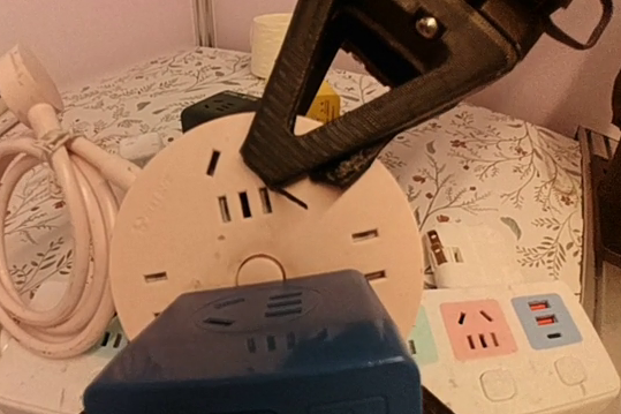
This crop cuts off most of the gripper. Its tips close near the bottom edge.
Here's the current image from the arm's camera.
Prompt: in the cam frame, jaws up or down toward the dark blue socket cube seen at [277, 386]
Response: up

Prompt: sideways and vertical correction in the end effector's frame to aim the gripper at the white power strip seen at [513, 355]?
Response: 11.1cm to the right and 3.4cm down

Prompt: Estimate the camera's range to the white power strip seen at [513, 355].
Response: 14.4cm

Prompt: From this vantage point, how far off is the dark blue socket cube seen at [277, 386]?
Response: 5.5cm

